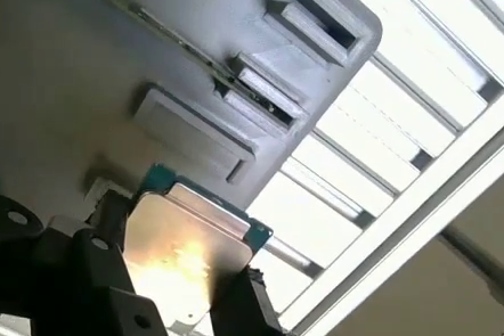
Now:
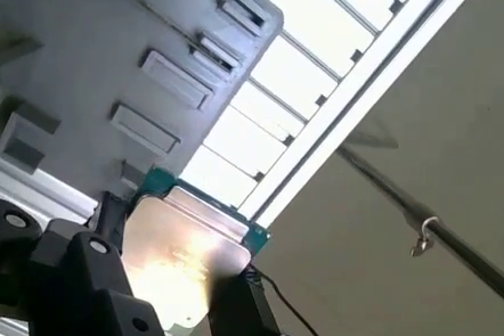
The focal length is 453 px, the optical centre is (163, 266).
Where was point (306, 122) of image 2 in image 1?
[396, 195]
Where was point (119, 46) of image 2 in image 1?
[95, 80]
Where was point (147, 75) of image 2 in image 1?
[142, 126]
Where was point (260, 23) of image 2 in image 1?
[348, 41]
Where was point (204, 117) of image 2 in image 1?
[237, 192]
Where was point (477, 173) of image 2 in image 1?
out of view
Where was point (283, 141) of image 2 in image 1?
[354, 220]
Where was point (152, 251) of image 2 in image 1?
moved
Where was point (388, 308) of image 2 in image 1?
out of view
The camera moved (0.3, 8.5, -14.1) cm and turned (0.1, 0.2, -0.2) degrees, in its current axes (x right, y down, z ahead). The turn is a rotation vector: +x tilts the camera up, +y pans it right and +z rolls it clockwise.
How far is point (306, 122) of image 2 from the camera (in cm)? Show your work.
In image 1: (396, 195)
Lens distortion: small
Corrected for the turn = (396, 195) rotated by (-0.1, -0.2, 0.2) degrees = (394, 197)
Disparity in x = 394 - 306 = 88 px
Pixels from centre = 394 - 163 = 231 px
Depth = (focal length · move right - pixels from centre · move ahead) / disparity = (453 · 0.3 - 231 · (-14.1)) / 88 = (135.9 - (-3257.1)) / 88 = 3393 / 88 = 38.6 cm
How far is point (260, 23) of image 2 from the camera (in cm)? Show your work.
In image 1: (348, 41)
Lens distortion: small
Corrected for the turn = (348, 41) rotated by (-0.1, -0.2, 0.2) degrees = (347, 43)
Disparity in x = 347 - 260 = 87 px
Pixels from centre = 347 - 163 = 184 px
Depth = (focal length · move right - pixels from centre · move ahead) / disparity = (453 · 0.3 - 184 · (-14.1)) / 87 = (135.9 - (-2594.4)) / 87 = 2730.3 / 87 = 31.4 cm
